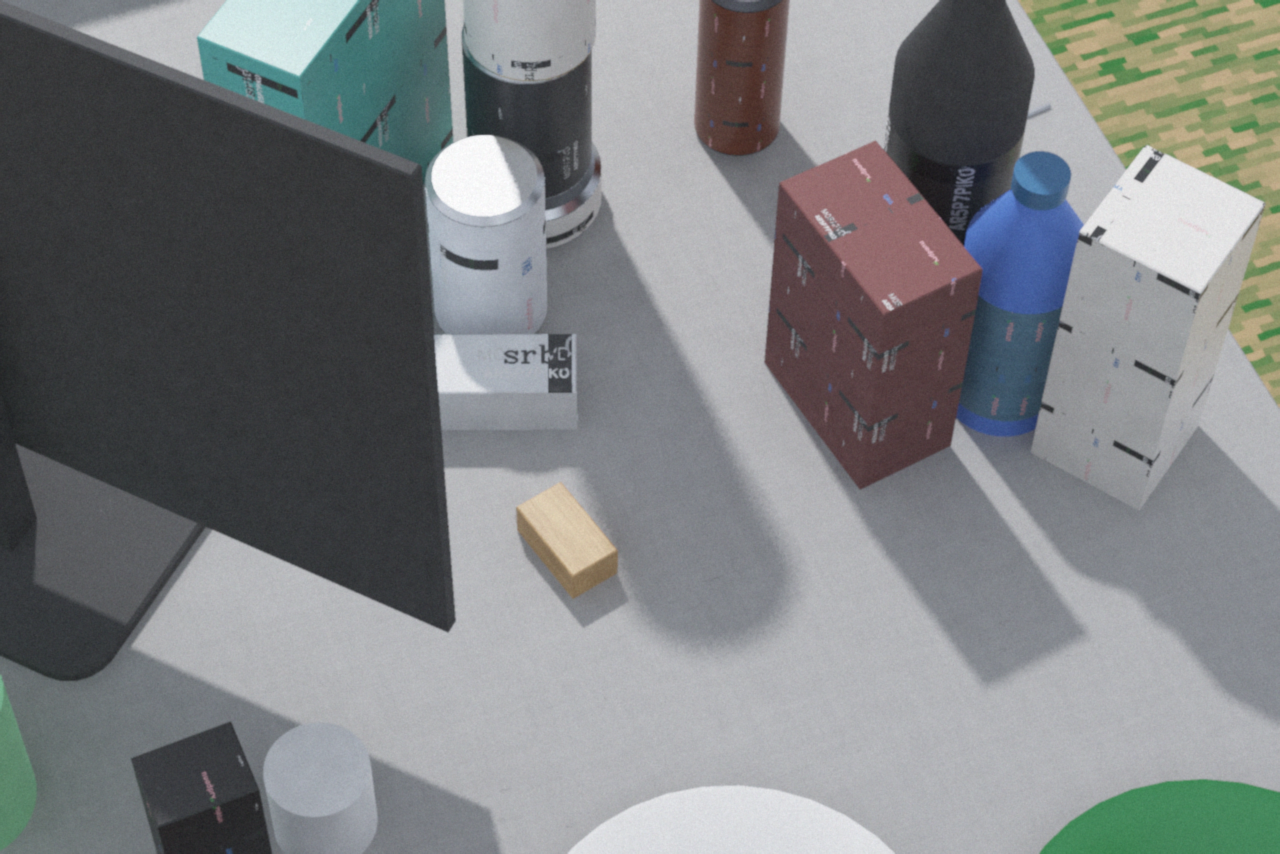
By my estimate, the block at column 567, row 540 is 1.5 m from the camera.
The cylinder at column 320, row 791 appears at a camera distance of 1.4 m.
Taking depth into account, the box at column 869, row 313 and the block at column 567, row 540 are 0.2 m apart.
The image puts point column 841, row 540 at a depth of 1.6 m.
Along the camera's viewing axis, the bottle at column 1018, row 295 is 1.5 m out.
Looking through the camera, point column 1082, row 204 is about 1.7 m away.
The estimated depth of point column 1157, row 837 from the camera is 1.4 m.
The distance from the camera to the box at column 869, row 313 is 1.5 m.
